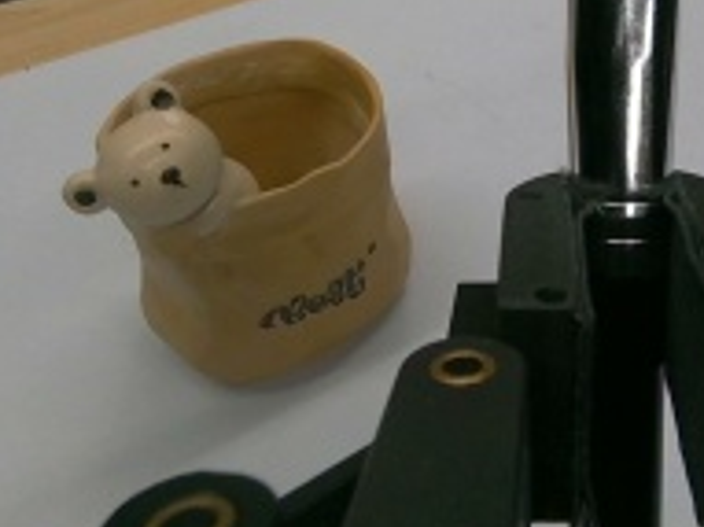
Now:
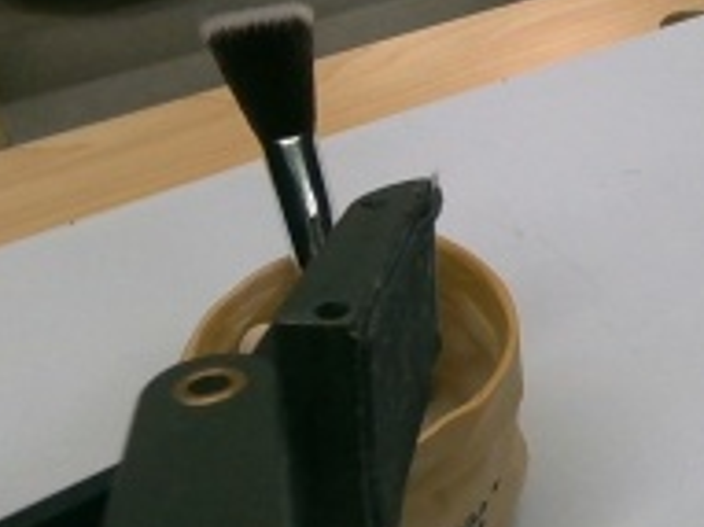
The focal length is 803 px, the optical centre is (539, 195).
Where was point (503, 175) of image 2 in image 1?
[420, 27]
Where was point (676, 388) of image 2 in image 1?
hidden
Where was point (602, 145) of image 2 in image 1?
[514, 2]
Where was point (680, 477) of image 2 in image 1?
hidden
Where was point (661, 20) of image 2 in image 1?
out of view
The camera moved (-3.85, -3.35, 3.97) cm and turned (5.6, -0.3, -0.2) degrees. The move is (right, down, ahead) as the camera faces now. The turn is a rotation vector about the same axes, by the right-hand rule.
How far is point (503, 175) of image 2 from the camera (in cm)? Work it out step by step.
Match in image 1: (420, 27)
Lens distortion: small
Without the rotation = (420, 27) rotated by (-5.6, 0.3, 0.2) degrees = (427, 107)
Disparity in x = 427 - 503 = -76 px
Pixels from centre = 427 - 539 = -112 px
Depth = (focal length × move right - pixels from centre × move ahead) / disparity = (803 × (-3.85) - (-112) × 3.97) / (-76) = (-3091.55 - (-444.64)) / (-76) = -2646.91 / (-76) = 34.8 cm
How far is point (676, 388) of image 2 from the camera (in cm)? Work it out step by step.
Match in image 1: hidden, so can't triangulate
Depth ≈ 27.0 cm
